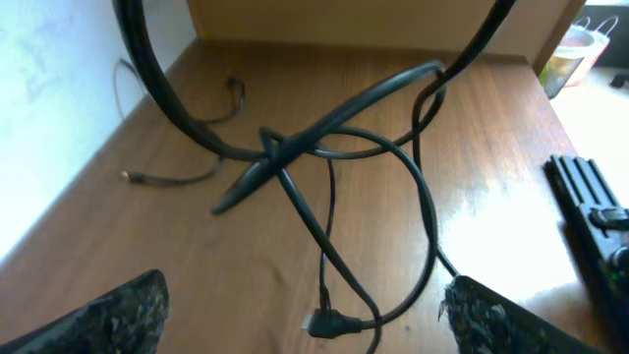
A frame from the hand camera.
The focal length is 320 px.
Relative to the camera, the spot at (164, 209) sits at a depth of 0.46 m.
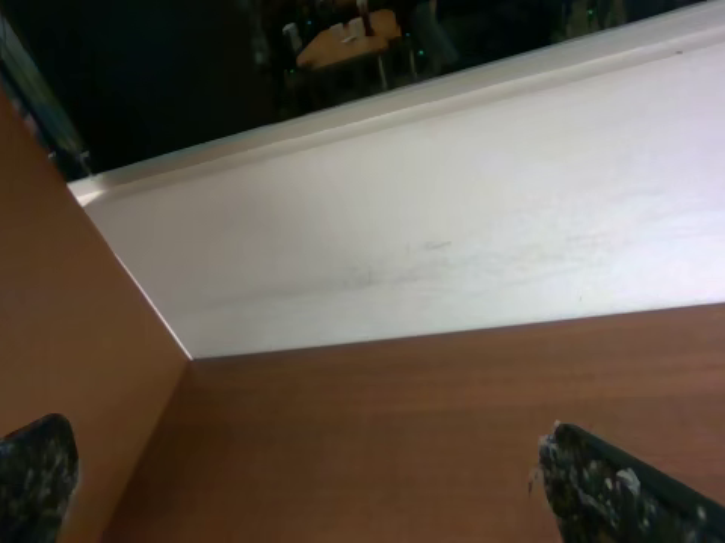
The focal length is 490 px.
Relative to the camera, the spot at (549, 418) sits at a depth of 0.65 m.
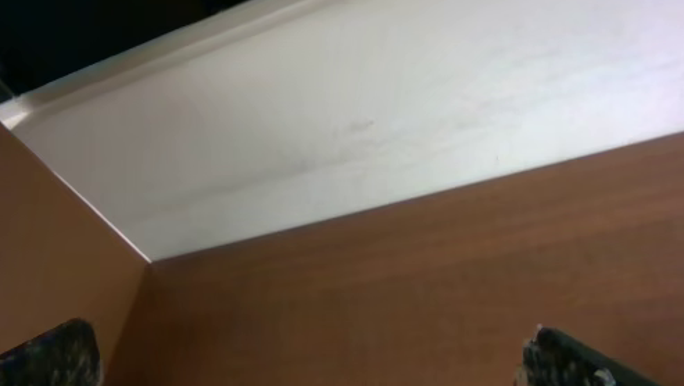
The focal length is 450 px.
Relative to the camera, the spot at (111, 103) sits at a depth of 0.67 m.
